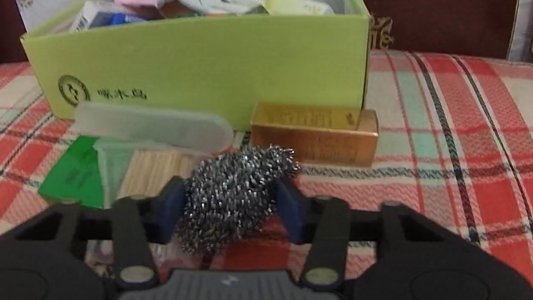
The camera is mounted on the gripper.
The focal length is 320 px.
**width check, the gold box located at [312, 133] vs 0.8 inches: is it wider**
Yes

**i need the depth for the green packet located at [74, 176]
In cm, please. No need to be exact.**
19 centimetres

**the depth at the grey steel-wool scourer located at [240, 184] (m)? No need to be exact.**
0.13 metres

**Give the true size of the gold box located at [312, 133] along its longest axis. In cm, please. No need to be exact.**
8 centimetres

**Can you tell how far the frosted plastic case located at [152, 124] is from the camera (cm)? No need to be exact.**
23 centimetres

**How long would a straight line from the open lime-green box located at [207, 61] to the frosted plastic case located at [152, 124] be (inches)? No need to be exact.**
3 inches

